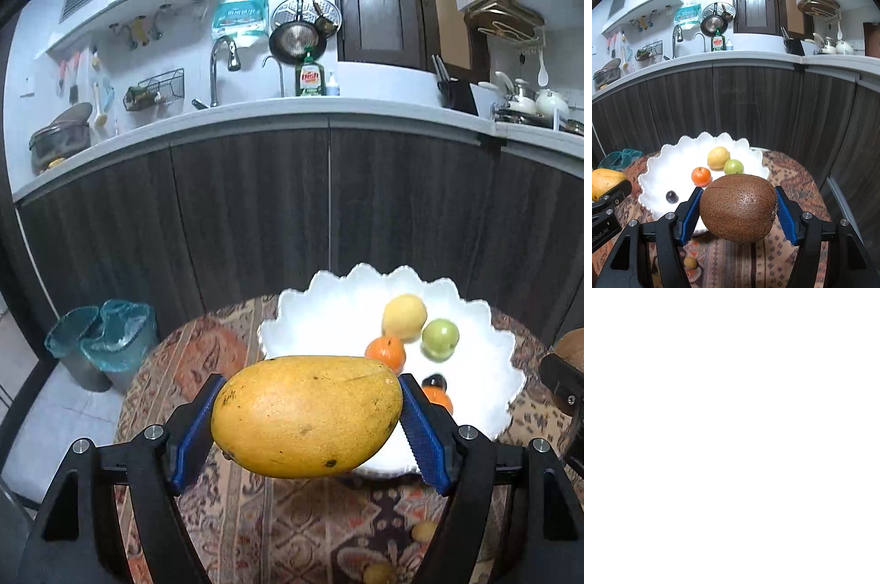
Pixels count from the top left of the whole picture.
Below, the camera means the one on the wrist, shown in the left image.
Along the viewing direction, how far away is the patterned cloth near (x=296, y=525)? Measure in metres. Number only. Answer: 0.167
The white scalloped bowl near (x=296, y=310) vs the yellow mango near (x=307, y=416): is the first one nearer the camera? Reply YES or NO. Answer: NO.
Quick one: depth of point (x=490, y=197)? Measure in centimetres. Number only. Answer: 56.9
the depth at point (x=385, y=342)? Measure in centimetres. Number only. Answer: 28.3
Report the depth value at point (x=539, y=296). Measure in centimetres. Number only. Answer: 40.3
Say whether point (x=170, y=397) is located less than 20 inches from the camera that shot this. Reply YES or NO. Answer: YES.
